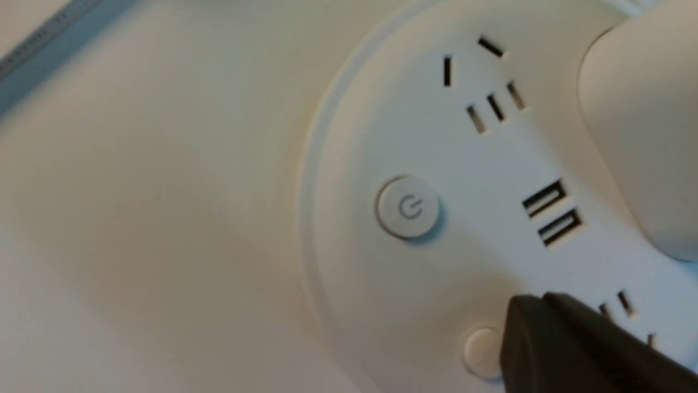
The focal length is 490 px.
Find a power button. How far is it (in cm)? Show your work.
Location: (408, 208)
Endpoints: (379, 195), (437, 220)
Apparent size = sqrt((437 - 379)**2 + (220 - 195)**2) = 63 px
Physical size ~ 1.5 cm
Distance = focal length * physical size / apparent size = 490 * 1.5 / 63 = 11.7 cm
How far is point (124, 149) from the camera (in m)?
0.136
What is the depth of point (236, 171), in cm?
14.1
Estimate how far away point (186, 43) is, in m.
0.140
